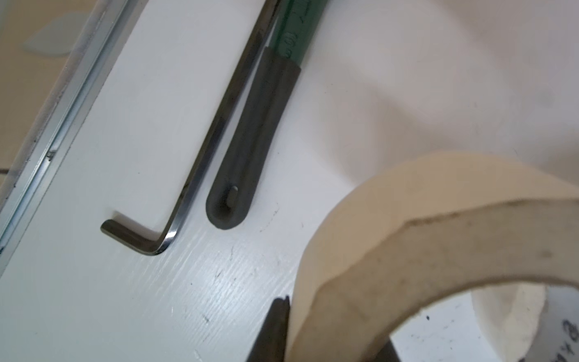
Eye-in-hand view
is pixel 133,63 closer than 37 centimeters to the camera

Yes

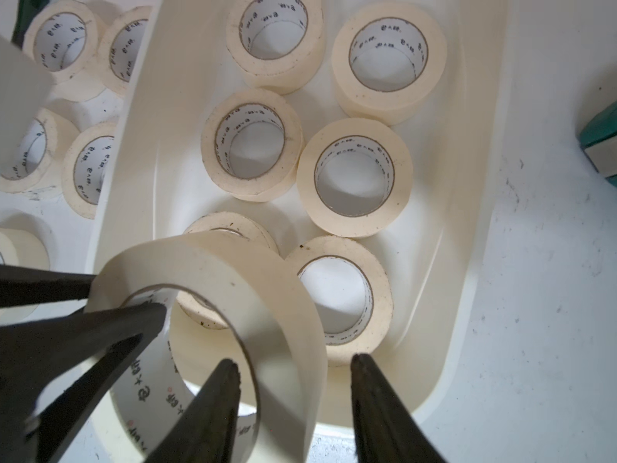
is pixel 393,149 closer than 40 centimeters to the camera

Yes

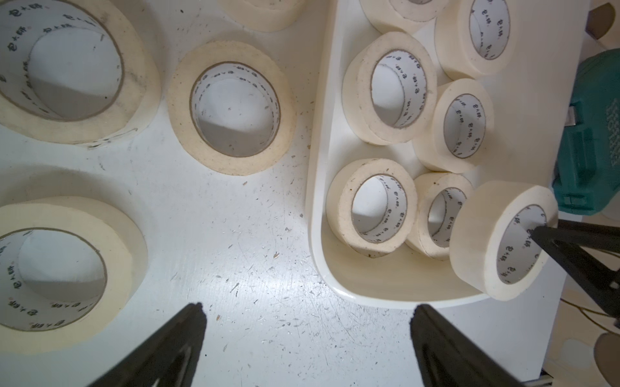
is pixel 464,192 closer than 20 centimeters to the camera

No

